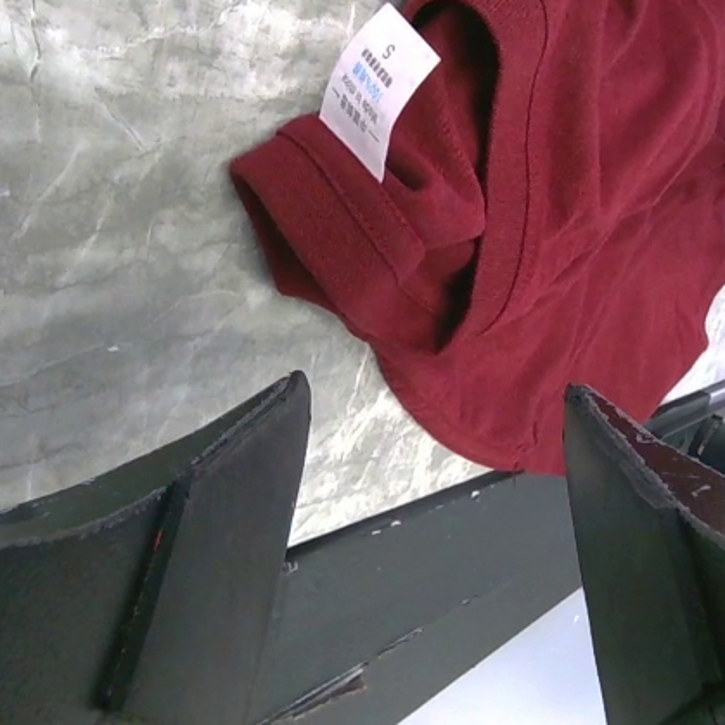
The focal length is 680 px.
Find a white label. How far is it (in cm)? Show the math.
Position in the image: (388, 59)
Opposite edges: (347, 146), (407, 21)
Size in the image = √((407 − 347)² + (146 − 21)²) = 139 px
Real size ≈ 3.2 cm
Distance = focal length × real size ÷ size in the image = 680 × 3.2 ÷ 139 = 15.7 cm
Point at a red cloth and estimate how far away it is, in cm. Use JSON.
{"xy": [538, 248], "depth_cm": 21.7}
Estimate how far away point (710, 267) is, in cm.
44.6
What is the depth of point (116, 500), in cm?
8.0
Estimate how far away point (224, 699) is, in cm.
10.0
